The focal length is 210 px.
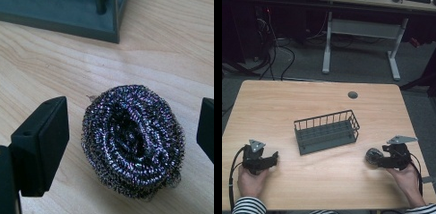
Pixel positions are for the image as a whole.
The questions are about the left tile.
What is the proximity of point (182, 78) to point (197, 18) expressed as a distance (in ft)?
0.221

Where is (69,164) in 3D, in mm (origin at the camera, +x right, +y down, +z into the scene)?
(-26, 41, 150)

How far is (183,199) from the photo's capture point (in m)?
0.132

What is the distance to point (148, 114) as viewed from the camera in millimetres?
113

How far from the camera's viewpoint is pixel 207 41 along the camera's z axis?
177 mm

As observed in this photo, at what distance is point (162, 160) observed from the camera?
0.102 metres

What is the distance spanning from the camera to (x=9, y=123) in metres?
0.169

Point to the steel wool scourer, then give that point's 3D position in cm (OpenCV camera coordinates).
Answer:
(131, 140), at (1.3, 1.7, 10.8)

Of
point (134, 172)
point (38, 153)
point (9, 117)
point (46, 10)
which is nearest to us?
point (38, 153)

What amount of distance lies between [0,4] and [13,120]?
0.122m

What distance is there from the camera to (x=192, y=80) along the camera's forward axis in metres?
0.165

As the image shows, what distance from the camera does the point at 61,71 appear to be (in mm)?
183

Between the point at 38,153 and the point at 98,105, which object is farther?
the point at 98,105

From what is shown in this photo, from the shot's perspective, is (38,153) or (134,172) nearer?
(38,153)

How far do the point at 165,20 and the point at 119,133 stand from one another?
0.135 m

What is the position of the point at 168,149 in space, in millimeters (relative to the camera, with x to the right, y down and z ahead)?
(31, 22, 106)

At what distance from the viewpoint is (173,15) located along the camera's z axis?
0.194 meters

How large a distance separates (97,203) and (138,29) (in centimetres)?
15.0
